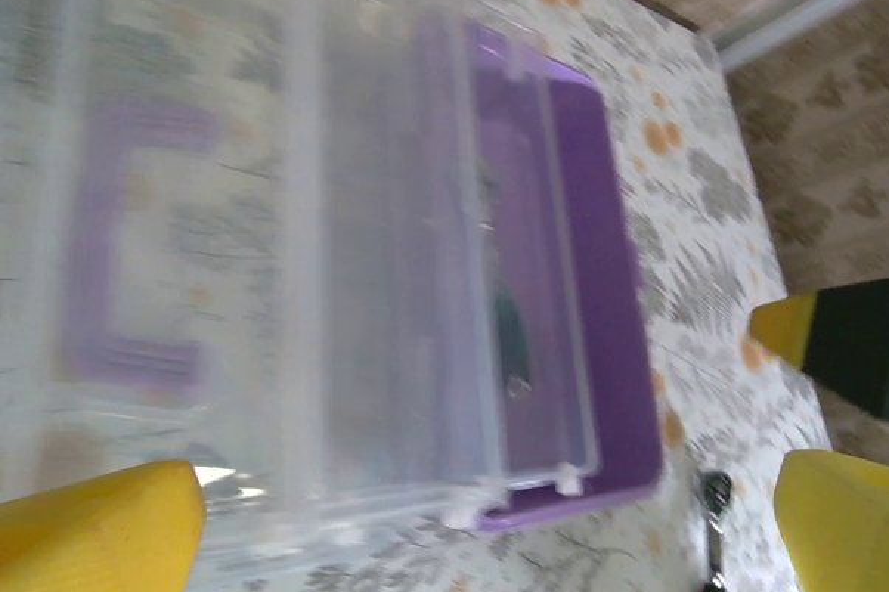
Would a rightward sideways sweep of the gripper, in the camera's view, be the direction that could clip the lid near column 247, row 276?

no

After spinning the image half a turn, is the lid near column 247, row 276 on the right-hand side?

yes

